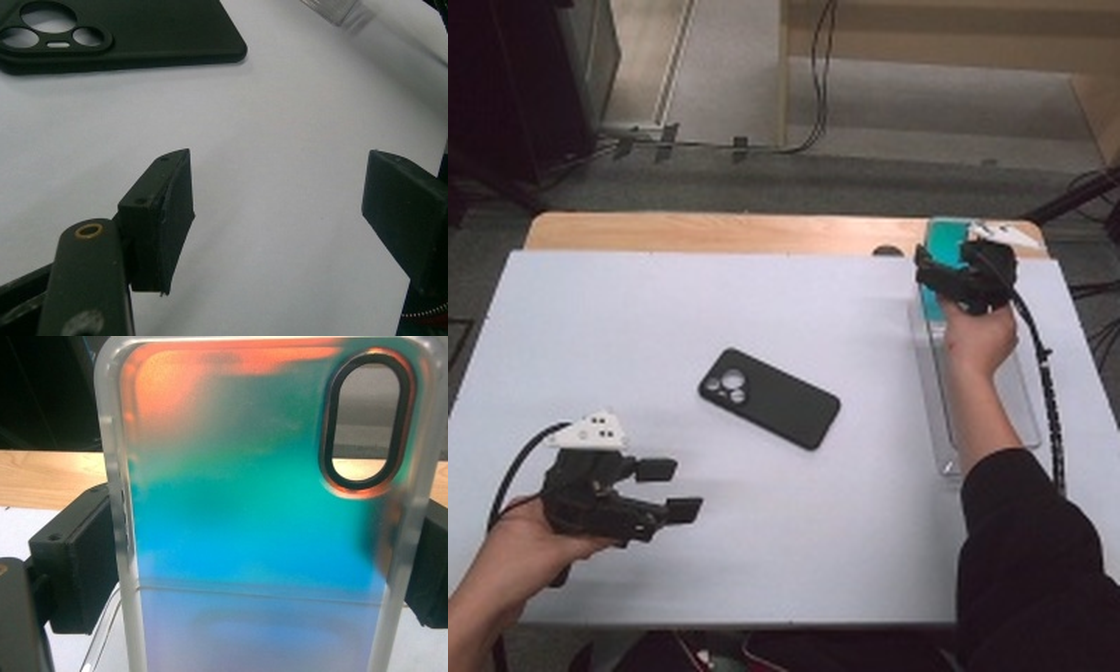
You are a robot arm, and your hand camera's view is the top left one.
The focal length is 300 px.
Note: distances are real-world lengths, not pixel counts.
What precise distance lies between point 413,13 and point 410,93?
0.182 meters

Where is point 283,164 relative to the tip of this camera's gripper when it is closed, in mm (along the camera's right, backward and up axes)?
(22, -93, 4)

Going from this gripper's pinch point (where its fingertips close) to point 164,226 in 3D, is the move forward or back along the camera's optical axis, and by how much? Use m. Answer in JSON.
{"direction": "back", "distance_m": 0.033}

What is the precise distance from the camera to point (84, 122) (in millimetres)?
177

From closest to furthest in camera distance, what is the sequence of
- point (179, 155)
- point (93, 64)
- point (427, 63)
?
1. point (179, 155)
2. point (93, 64)
3. point (427, 63)

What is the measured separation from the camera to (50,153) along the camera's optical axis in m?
0.163

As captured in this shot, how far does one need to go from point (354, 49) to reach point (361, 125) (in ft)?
0.349

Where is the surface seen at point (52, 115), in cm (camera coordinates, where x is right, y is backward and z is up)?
(-9.4, -17.4, 2.9)

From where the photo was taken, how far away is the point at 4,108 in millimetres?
168

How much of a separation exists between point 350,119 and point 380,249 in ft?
0.364

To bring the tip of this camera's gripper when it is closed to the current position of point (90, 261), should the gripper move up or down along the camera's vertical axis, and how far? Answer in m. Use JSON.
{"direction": "down", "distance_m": 0.016}

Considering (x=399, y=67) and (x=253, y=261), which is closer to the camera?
(x=253, y=261)

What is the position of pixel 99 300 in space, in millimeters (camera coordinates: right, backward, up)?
(-21, -52, -22)

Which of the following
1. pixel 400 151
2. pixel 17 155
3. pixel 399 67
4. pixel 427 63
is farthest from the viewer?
pixel 427 63

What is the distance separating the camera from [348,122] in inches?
9.70

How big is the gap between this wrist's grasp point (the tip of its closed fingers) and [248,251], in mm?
70

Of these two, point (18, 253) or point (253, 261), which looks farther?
point (253, 261)

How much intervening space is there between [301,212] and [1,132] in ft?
0.553

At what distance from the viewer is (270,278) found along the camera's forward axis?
160 mm

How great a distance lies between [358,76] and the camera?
285mm

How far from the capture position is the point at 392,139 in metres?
0.252

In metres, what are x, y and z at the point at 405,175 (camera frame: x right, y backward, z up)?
(0.050, -0.080, -0.002)

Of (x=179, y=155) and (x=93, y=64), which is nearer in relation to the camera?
(x=179, y=155)

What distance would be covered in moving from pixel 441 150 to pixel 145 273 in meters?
0.295

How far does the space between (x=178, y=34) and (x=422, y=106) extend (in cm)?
24.6

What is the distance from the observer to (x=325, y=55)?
286 mm

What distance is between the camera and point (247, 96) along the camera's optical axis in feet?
0.739
